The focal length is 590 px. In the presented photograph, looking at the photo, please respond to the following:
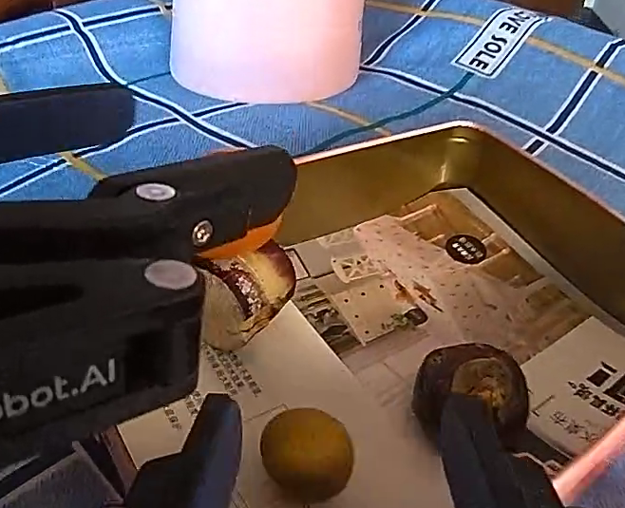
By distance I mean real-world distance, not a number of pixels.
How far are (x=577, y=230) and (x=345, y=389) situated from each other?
12.1 centimetres

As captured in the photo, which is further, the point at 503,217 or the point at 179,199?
the point at 503,217

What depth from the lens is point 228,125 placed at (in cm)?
33.7

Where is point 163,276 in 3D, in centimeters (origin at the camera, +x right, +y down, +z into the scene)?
(-1.9, 0.3, 7.1)

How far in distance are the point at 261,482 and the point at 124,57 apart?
1.134ft

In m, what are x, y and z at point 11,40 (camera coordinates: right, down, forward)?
(-0.221, -0.156, 0.366)

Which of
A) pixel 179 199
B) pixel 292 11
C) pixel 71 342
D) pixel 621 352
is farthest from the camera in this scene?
pixel 292 11

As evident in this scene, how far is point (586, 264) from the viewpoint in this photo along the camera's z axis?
0.757 ft

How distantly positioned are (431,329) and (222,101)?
22.2cm

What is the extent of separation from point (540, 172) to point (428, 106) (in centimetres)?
15.4

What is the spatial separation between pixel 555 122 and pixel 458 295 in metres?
0.189

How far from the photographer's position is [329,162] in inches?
8.91

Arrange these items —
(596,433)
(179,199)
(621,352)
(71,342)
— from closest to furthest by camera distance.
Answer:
(71,342), (179,199), (596,433), (621,352)

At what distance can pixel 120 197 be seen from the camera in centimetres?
9.0

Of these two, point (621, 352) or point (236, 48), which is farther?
point (236, 48)

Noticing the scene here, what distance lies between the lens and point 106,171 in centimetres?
28.3

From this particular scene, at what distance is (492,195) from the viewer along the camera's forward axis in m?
0.269

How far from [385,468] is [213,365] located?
6.9 cm

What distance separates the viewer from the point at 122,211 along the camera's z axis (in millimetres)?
82

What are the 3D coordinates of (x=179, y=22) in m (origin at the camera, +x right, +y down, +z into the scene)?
(-0.090, -0.156, 0.365)

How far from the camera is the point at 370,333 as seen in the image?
214 mm

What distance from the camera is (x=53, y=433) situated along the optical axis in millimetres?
64

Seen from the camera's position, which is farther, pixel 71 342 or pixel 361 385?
pixel 361 385
